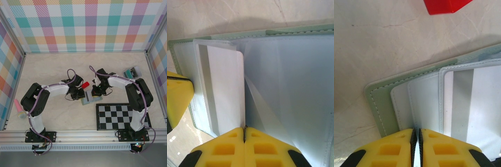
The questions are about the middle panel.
Prompt: Could you estimate how far the spot at pixel (x=196, y=91) is from the camera (centimetres)? Round it.
Response: Around 13 cm.

Prompt: Could you estimate how far the spot at pixel (x=272, y=52) is from the camera (centimetres)? Round it.
Response: Around 8 cm.

Prompt: Could you estimate how far the spot at pixel (x=233, y=87) is from the camera (centimetres)? Round it.
Response: Around 10 cm.

Prompt: Could you estimate how far the spot at pixel (x=308, y=152) is from the camera (centimetres)? Round it.
Response: Around 10 cm.

Prompt: Could you estimate how far the spot at pixel (x=198, y=76) is from the camera (centimetres)? Round it.
Response: Around 12 cm.

Prompt: Could you estimate how far the spot at pixel (x=266, y=73) is from the camera (centimetres)? Round it.
Response: Around 9 cm.

